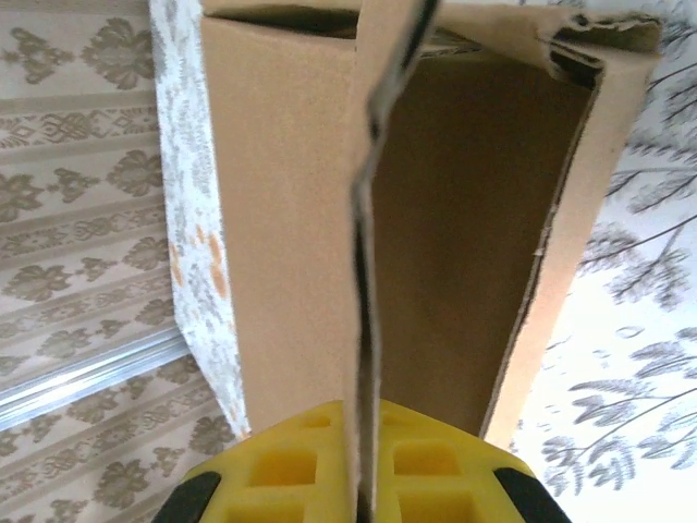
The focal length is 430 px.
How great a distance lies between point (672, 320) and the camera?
0.121 meters

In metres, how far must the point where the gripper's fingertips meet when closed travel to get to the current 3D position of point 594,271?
0.092

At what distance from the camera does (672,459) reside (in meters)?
0.133

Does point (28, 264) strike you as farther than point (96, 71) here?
Yes

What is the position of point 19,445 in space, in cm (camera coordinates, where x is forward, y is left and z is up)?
(61.0, 48.2, -26.6)

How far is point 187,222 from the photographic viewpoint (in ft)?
1.577

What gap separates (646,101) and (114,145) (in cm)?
49.7

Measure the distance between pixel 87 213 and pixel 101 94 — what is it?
0.498ft

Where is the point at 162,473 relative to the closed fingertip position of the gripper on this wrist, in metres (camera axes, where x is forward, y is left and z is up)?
(0.537, 0.284, -0.282)

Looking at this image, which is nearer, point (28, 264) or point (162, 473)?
point (28, 264)

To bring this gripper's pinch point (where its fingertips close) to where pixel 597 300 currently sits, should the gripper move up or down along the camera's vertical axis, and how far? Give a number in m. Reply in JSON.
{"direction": "up", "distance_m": 0.023}

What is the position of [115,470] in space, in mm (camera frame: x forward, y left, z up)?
(618, 347, -307)

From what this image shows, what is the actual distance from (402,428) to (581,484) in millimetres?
131

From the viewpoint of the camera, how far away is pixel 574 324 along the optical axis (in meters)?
0.145

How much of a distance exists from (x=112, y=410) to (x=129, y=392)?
35mm

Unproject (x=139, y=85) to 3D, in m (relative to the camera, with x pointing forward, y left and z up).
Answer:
(0.435, 0.219, 0.181)

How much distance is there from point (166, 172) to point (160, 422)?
0.417 m

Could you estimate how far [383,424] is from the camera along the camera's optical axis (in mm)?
79

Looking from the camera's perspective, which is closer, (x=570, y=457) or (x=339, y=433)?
(x=339, y=433)

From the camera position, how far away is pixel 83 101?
41.5cm

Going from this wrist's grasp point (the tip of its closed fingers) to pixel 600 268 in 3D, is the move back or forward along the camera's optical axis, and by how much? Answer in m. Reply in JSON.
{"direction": "forward", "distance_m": 0.040}

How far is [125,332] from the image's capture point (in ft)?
2.276

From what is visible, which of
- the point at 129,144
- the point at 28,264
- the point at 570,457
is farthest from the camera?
the point at 28,264

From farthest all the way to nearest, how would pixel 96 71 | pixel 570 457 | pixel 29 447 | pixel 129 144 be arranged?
pixel 29 447, pixel 129 144, pixel 96 71, pixel 570 457

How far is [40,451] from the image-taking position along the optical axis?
2.005ft

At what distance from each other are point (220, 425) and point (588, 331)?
0.674m

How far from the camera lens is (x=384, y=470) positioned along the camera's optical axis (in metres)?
0.065
